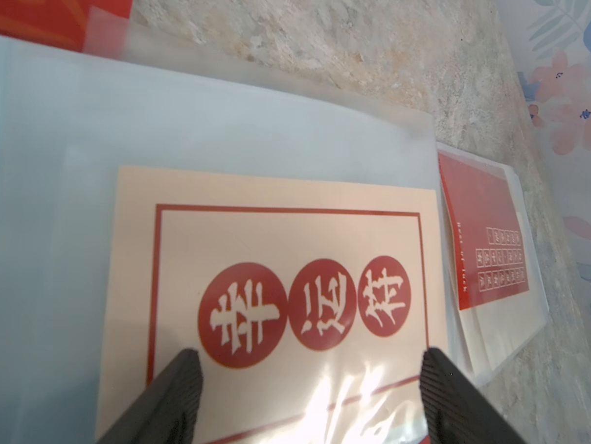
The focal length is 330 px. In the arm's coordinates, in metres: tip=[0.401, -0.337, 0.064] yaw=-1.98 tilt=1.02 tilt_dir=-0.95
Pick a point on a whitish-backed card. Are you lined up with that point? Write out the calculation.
Whitish-backed card: pixel (284, 275)
Going straight down, the gripper lands at: (260, 350)
Error right in the picture ~ 0.009 m
Error up in the picture ~ 0.024 m
Picture right, in the arm's axes = (cos(yaw), sin(yaw)) = (cos(-1.98), sin(-1.98)) = (-0.398, -0.917)
Picture up, in the arm's axes = (-sin(yaw), cos(yaw)) = (0.917, -0.398)
Move = error right * picture right + error up * picture up = 0.009 * (-0.398, -0.917) + 0.024 * (0.917, -0.398) = (0.018, -0.018) m
Goal = tip + move = (0.401, -0.337) + (0.018, -0.018) = (0.419, -0.355) m
Length of the move = sqrt(0.018**2 + (-0.018)**2) = 0.025 m
Lined up (within 0.02 m)? 0.025 >= 0.02, so no
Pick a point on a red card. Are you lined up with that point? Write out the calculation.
Red card: pixel (487, 231)
Going straight down, the gripper lands at: (260, 350)
Error right in the picture ~ 0.199 m
Error up in the picture ~ 0.062 m
Picture right, in the arm's axes = (cos(yaw), sin(yaw)) = (cos(-1.98), sin(-1.98)) = (-0.398, -0.917)
Picture up, in the arm's axes = (-sin(yaw), cos(yaw)) = (0.917, -0.398)
Move = error right * picture right + error up * picture up = 0.199 * (-0.398, -0.917) + 0.062 * (0.917, -0.398) = (-0.022, -0.207) m
Goal = tip + move = (0.401, -0.337) + (-0.022, -0.207) = (0.379, -0.544) m
Length of the move = sqrt((-0.022)**2 + (-0.207)**2) = 0.208 m
Lined up (within 0.02 m)? 0.208 >= 0.02, so no
